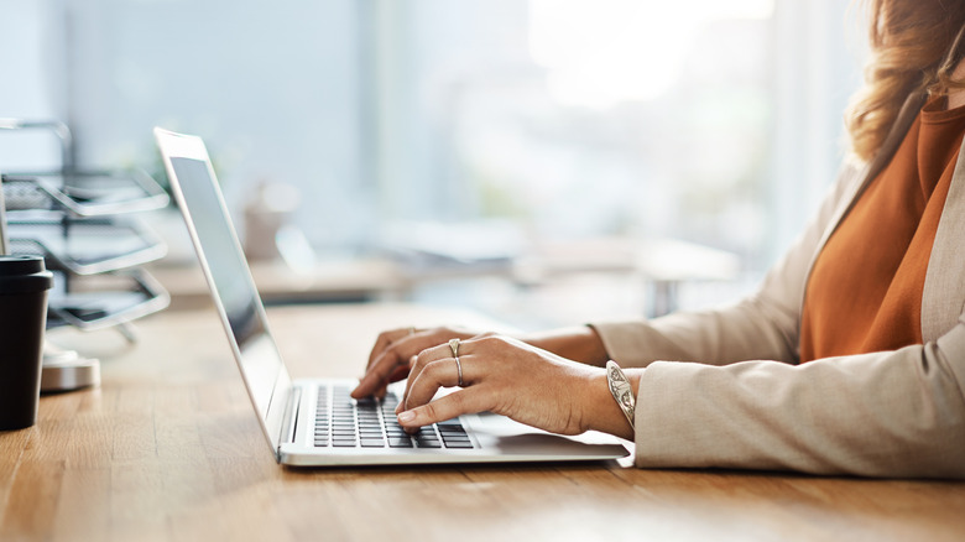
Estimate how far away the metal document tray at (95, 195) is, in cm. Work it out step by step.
Edge pixels: (7, 197), (166, 191)
Physical size ≈ 24.3 cm
Size in the image = √((166 − 7)² + (197 − 191)²) = 159 px
Focal length ≈ 930 px
Depth = focal length × physical size ÷ size in the image = 930 × 24.3 ÷ 159 = 142.1 cm
